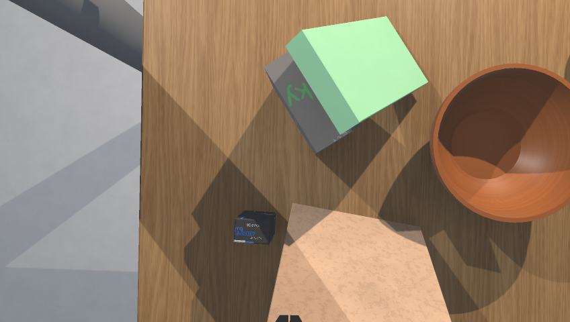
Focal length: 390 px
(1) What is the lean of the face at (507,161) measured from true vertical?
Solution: 90 degrees
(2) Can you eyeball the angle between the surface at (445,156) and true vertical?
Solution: 46 degrees
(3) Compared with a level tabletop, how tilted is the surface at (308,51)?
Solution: 40 degrees
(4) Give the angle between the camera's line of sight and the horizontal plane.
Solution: 87 degrees
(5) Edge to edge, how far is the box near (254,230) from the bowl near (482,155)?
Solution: 13.1 cm
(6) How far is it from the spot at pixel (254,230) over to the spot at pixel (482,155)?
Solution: 20.2 cm
